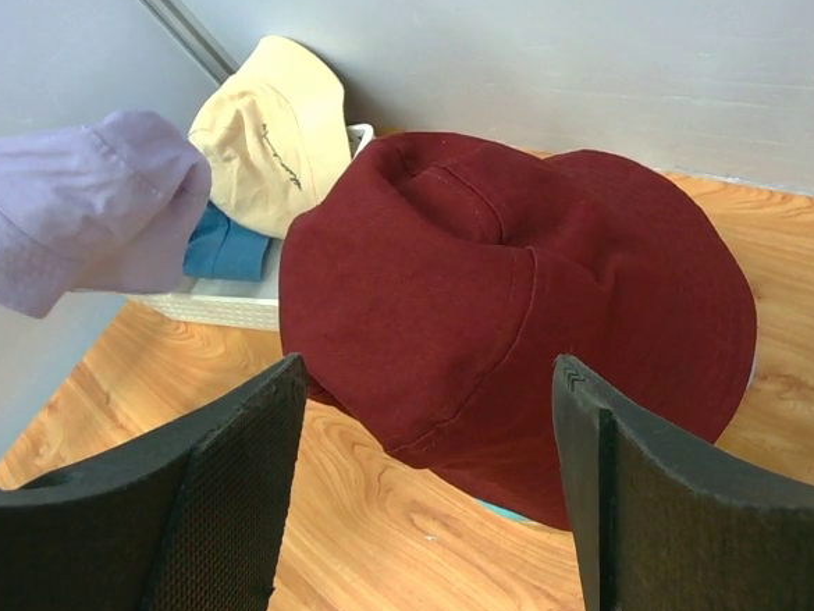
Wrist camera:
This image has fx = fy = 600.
Which side of the gripper, from the camera's view, would a correct description put the lavender hat at pixel (53, 212) on, left or right?
left
Comparing closeness to the camera, which of these claims is a mistake: the red hat at pixel (483, 259) is nearer or the lavender hat at pixel (53, 212) is nearer?
the lavender hat is nearer
Of two statements, 'the lavender hat at pixel (53, 212) is left of the centre' and 'the lavender hat at pixel (53, 212) is right of the centre', which is false, the first or the second?
the second
